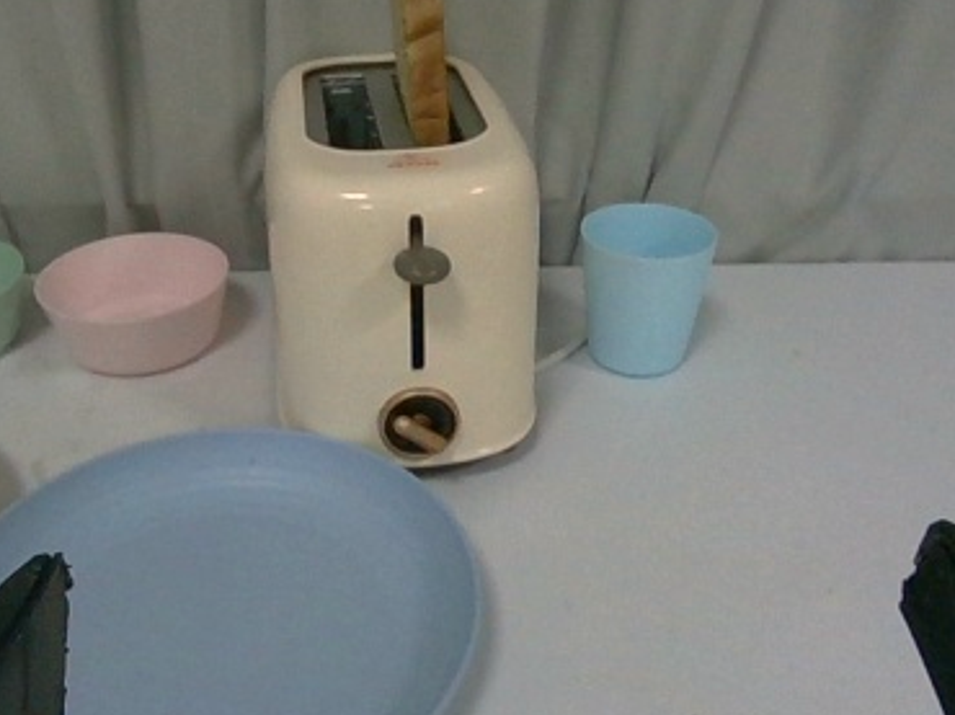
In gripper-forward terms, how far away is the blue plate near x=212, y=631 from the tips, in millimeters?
240 mm.
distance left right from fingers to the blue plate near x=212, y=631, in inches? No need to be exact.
Left: 3 in.
